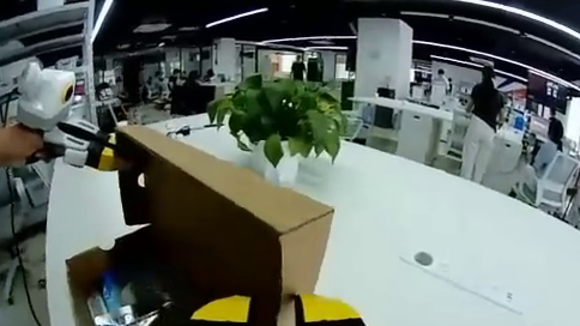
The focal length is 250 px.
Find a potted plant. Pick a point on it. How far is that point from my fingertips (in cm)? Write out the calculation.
Where the fingertips would meet: at (295, 287), depth ≈ 12.8 cm
Potted plant: at (282, 121), depth ≈ 59.7 cm
Forward = object depth - fingertip depth = 59.7 - 12.8 = 46.9 cm
Right of the fingertips ≈ 0.8 cm
Down from the fingertips ≈ -20.5 cm
Straight-line distance = √(forward² + right² + down²) = √(46.9² + 0.8² + (-20.5)²) = 51.2 cm
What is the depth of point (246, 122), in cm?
60.4
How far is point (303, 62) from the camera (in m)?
5.478
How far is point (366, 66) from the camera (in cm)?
495.8
